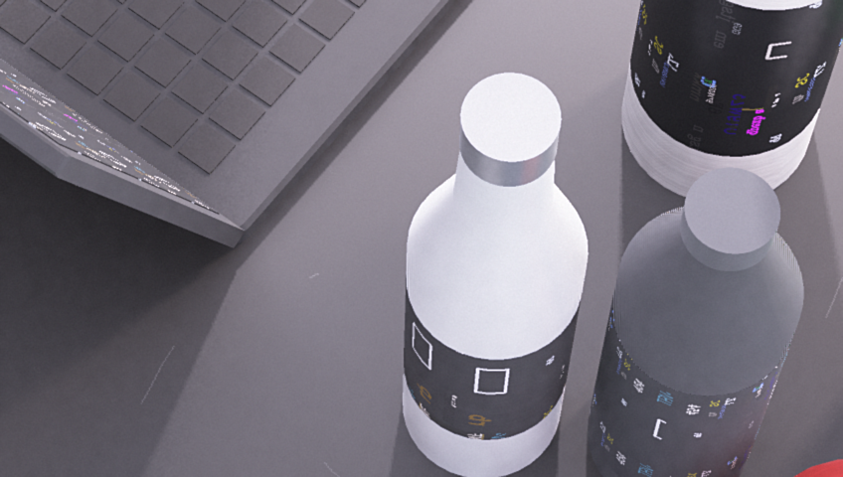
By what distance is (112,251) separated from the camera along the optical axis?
101.6cm

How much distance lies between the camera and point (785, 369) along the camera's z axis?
99.9 centimetres

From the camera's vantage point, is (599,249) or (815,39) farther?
(599,249)

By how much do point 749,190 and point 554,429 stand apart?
0.19 metres

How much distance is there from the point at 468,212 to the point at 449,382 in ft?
0.34

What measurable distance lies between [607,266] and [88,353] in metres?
0.20

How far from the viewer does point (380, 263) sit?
101.5 centimetres

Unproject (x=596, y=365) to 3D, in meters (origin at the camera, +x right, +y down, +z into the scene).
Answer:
(0.067, 0.048, 0.999)

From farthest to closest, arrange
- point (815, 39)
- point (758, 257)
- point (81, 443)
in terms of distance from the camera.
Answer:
point (81, 443) → point (815, 39) → point (758, 257)

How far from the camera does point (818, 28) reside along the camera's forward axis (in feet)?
3.00

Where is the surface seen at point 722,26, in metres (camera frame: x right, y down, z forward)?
(0.105, -0.074, 0.910)

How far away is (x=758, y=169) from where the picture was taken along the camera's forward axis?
3.303ft

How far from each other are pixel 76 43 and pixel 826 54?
0.30 m

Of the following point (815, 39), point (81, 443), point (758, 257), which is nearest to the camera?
point (758, 257)

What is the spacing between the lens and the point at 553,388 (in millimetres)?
924

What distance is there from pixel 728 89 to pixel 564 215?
0.433 ft

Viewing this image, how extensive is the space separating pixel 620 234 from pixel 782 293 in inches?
7.10

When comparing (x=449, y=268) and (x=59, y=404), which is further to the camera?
(x=59, y=404)

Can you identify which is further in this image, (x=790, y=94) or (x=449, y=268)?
(x=790, y=94)

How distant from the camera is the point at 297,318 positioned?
1.00 m

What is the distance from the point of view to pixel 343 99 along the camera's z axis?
40.65 inches

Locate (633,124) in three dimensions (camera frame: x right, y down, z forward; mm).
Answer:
(83, -44, 1021)

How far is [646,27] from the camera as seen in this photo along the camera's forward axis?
960 mm
